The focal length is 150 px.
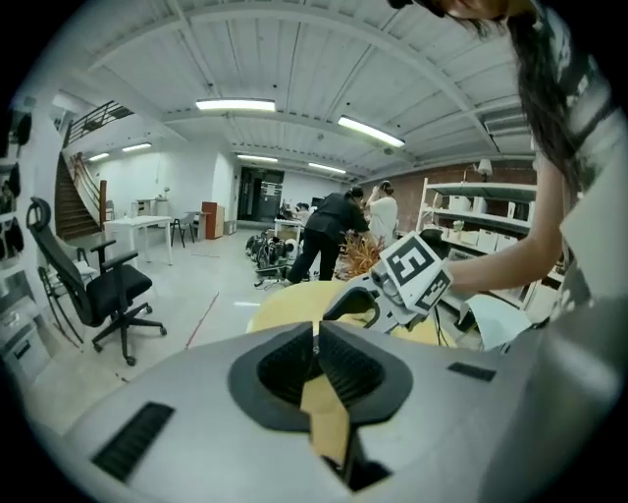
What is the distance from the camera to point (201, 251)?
2.586 m

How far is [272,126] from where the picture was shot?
104.60 inches

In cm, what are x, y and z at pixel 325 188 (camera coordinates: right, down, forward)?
(36.7, -210.0, 490.1)

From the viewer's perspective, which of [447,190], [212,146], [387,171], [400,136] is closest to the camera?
[447,190]

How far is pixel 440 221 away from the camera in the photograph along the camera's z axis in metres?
2.251

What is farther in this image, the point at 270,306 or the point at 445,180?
the point at 445,180

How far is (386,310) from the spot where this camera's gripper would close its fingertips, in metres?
0.122

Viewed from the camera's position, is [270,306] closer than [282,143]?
Yes

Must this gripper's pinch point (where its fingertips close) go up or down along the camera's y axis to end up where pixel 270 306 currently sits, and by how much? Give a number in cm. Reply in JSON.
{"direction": "down", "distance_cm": 11.7}

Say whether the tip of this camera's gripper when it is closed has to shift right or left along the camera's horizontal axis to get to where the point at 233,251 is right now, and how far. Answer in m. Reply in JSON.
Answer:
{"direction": "left", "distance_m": 1.752}

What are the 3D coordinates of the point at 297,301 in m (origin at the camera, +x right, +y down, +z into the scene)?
(-0.055, 0.170, 0.460)

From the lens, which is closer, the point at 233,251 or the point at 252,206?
the point at 233,251

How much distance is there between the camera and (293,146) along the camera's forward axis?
3.689 metres

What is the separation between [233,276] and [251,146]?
12.756 feet

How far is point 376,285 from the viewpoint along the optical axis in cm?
21.1

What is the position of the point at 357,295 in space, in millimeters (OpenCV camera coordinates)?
(74, 80, 241)

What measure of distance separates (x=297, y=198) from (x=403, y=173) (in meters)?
3.255

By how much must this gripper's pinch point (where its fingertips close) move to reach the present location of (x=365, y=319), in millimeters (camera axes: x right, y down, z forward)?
(138, 152, 279)

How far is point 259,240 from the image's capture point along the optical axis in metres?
2.530

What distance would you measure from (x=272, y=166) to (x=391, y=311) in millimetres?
5341

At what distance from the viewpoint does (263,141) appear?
3.449 m

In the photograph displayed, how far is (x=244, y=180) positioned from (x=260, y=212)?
4.189 feet

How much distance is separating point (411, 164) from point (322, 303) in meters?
4.133

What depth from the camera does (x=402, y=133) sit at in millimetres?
2142

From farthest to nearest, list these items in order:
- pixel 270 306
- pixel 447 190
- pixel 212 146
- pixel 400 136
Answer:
pixel 212 146 → pixel 400 136 → pixel 447 190 → pixel 270 306

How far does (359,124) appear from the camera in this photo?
70.22 inches

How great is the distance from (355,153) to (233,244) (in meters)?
4.042
